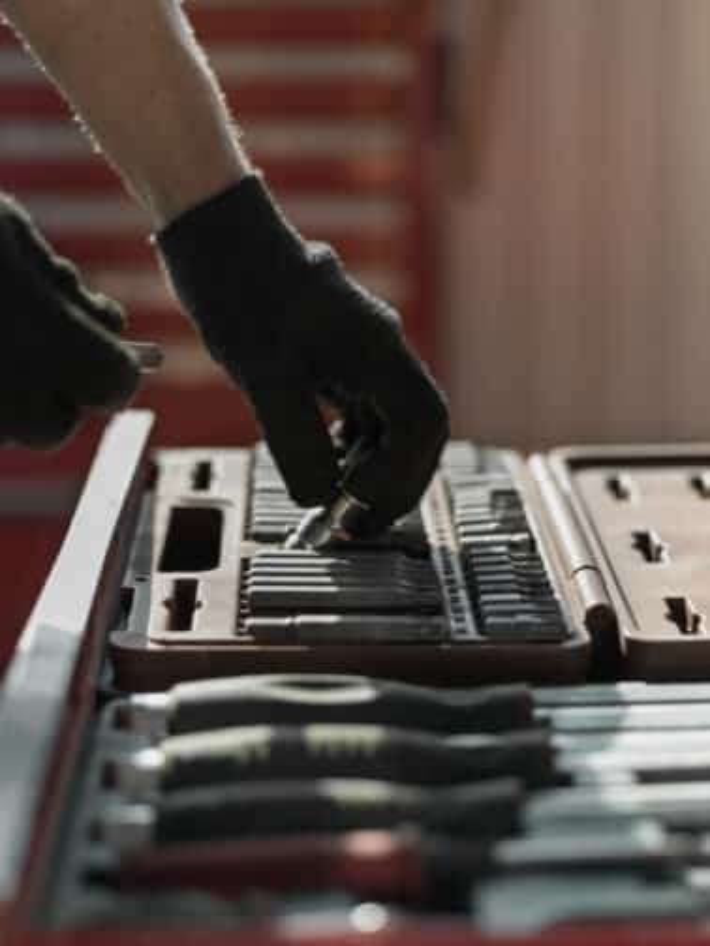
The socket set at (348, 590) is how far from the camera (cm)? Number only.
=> 116.2
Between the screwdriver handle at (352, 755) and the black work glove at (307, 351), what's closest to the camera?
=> screwdriver handle
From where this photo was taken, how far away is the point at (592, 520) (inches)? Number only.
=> 50.9
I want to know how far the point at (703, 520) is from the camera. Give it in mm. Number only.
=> 1296
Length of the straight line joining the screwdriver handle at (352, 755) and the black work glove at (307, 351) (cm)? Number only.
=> 23.2
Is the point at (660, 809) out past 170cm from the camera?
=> no
